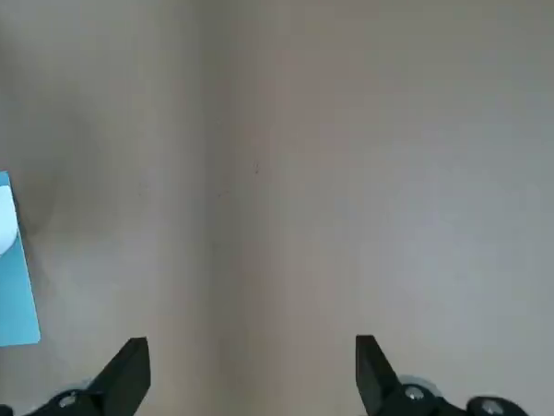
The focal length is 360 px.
Point (156, 311) — depth (cm)? Return JSON.
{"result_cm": 62.7}

depth from camera for point (108, 34)
Answer in cm. Return JSON.
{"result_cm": 56.7}

What's the camera's distance to point (367, 253) (cm)? Return JSON.
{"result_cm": 61.3}

From where this photo was taken, how far away is point (219, 118) (cm)? Return JSON.
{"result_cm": 58.4}

Is the separation between point (445, 107) and the camera under 120 cm? Return JSON.
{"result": true}

